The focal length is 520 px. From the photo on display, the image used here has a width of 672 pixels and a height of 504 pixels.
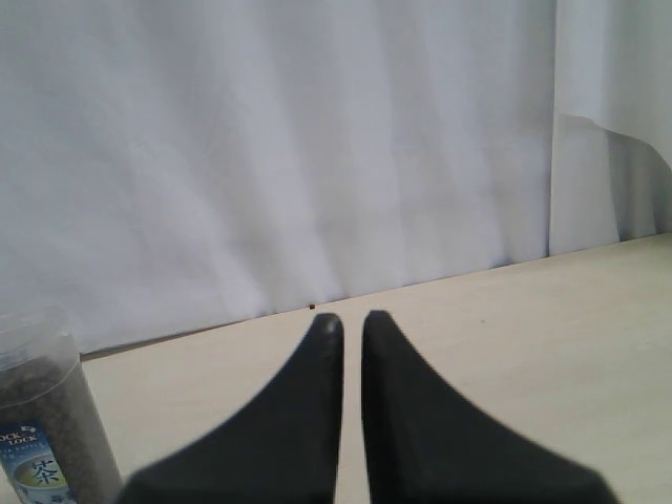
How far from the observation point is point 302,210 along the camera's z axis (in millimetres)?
672

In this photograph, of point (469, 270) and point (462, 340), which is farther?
point (469, 270)

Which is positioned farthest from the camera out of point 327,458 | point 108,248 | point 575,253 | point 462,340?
point 575,253

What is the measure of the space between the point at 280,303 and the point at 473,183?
30.7cm

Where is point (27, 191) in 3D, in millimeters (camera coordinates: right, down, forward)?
(-367, -47, 624)

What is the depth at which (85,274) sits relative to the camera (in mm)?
669

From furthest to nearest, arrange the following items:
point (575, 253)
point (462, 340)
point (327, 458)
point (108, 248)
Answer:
point (575, 253)
point (108, 248)
point (462, 340)
point (327, 458)

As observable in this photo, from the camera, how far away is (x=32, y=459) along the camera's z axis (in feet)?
1.230

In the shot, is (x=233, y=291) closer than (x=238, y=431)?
No

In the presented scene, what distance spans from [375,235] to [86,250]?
0.370 metres

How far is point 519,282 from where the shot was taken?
68.0 centimetres

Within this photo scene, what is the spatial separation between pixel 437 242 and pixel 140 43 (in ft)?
1.448

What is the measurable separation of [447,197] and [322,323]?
1.982 feet

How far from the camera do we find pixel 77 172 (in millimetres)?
623

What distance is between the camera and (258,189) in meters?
0.656

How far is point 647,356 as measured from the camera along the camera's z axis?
49.6 cm

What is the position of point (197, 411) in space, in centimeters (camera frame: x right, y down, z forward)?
(-14.2, 18.7, 53.8)

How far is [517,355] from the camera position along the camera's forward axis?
1.742ft

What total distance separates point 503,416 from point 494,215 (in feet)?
1.051

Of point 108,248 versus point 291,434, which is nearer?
point 291,434

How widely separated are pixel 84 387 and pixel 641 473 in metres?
0.418

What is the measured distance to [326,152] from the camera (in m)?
0.649

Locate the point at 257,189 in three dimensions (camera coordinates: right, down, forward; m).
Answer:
(-0.098, -0.052, 0.656)
